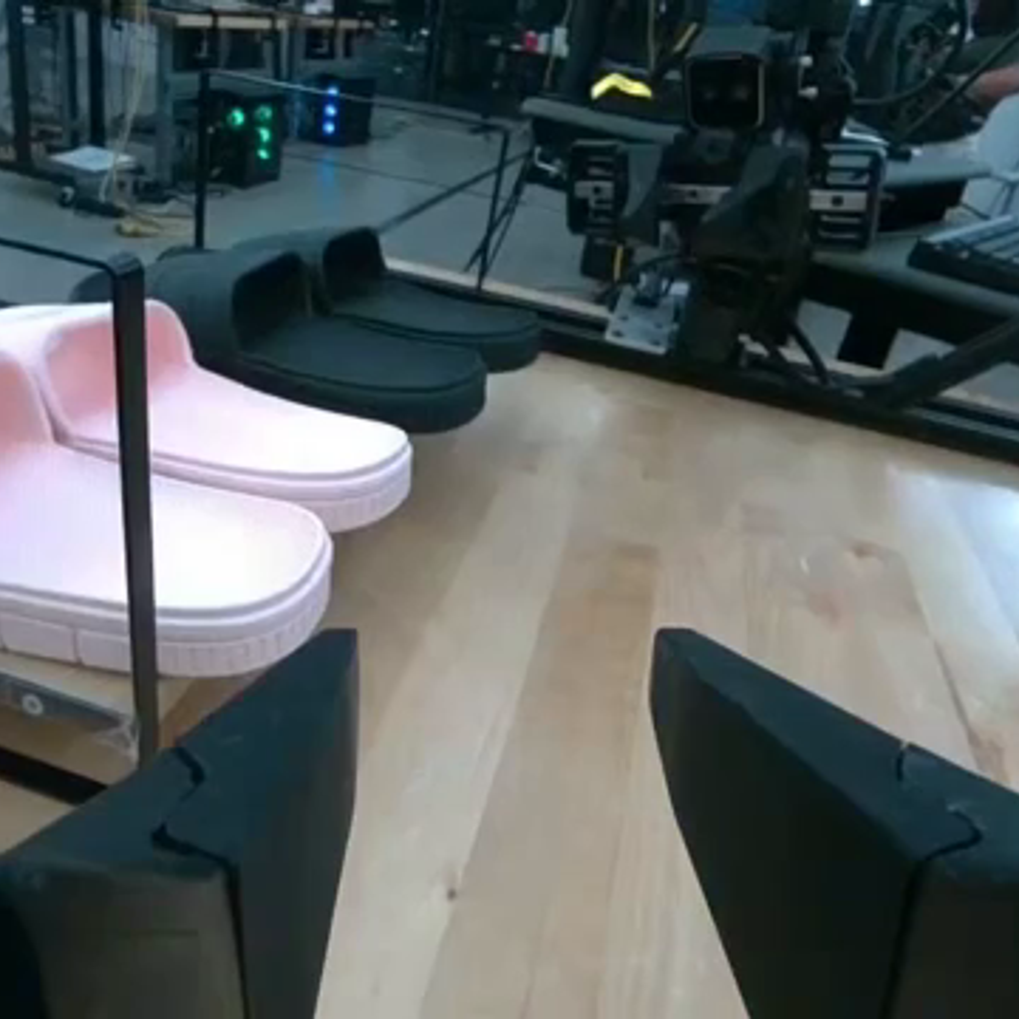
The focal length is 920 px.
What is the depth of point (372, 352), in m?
0.487
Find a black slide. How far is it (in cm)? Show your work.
Position in the image: (363, 295)
Edges: (279, 235), (528, 364)
Size in pixels = √((528 − 279)² + (364 − 235)²) = 280 px
Real size ≈ 16.3 cm
Depth = focal length × real size / size in pixels = 920 × 16.3 / 280 = 53.6 cm
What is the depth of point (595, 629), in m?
0.419
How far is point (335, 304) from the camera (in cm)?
53.9
